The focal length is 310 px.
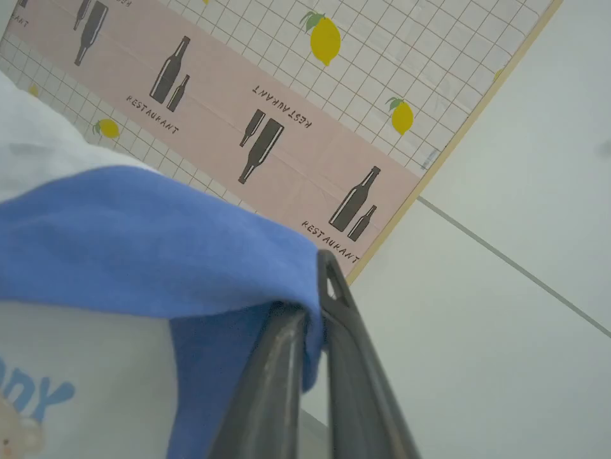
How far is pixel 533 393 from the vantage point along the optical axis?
94.3cm

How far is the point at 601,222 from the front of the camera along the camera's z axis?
860 mm

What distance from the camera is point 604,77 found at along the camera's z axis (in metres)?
0.813

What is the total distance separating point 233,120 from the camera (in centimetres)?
80.8

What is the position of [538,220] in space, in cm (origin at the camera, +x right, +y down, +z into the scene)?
(66.5, -2.4, 88.8)

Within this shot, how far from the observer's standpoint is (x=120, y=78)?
33.10 inches

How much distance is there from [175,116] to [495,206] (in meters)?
0.931

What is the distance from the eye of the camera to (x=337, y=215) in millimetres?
797

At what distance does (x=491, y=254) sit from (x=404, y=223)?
0.874ft

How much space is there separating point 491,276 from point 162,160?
1000 millimetres

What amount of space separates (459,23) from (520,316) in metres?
0.810

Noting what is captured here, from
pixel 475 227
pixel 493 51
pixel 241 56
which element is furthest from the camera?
pixel 475 227

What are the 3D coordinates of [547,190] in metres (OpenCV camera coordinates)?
(0.682, -0.110, 0.874)

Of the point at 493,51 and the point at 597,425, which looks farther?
the point at 597,425

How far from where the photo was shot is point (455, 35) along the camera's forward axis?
69.8 centimetres

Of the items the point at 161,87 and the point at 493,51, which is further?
the point at 161,87

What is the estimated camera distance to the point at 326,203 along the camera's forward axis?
2.615 ft

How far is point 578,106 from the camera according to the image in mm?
833

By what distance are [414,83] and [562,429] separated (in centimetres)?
112.7

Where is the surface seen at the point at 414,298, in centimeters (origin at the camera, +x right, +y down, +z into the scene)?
(33.3, 21.1, 96.3)

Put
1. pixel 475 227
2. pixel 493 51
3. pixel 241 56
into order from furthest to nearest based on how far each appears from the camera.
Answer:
pixel 475 227 → pixel 241 56 → pixel 493 51

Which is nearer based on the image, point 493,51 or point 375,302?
point 493,51

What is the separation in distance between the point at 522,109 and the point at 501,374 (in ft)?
2.569
